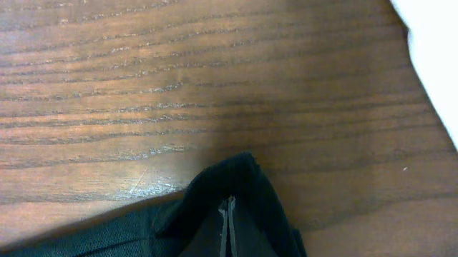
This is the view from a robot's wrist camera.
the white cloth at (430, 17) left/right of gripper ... right
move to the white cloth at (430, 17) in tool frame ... 8.2 cm right / 7.3 cm up / 3.2 cm forward
